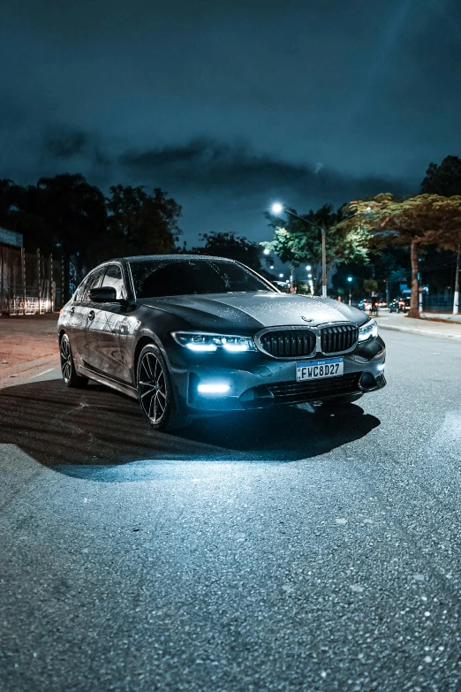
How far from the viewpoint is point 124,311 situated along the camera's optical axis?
6.39 m

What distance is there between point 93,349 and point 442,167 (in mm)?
70388

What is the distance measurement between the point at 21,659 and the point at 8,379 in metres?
7.80

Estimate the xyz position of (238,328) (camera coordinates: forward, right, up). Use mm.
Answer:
(5250, 60, 142)

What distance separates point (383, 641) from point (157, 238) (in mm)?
62561

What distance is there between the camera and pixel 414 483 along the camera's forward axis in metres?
4.11

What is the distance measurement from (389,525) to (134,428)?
10.1ft

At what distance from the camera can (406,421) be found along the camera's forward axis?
616cm

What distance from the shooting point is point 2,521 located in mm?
3486

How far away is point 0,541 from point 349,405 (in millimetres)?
4409

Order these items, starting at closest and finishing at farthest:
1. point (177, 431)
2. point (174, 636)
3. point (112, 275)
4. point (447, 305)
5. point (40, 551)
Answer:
point (174, 636), point (40, 551), point (177, 431), point (112, 275), point (447, 305)

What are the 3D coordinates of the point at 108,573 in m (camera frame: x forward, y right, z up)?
(2.80, -0.52, -0.97)

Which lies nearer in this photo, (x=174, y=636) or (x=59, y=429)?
(x=174, y=636)

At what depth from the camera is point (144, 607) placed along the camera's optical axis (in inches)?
97.7

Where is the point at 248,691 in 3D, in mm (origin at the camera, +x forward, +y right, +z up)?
(1954, 54, -1034)

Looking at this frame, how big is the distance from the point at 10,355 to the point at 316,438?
8.97 metres

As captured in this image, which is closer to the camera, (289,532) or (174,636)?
(174,636)

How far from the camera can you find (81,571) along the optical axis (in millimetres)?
2820

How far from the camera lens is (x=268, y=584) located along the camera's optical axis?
2666mm

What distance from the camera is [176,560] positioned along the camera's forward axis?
2.93 metres

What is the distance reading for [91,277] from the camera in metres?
8.16

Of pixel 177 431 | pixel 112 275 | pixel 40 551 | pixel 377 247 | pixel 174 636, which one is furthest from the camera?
pixel 377 247

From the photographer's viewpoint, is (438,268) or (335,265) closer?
(335,265)
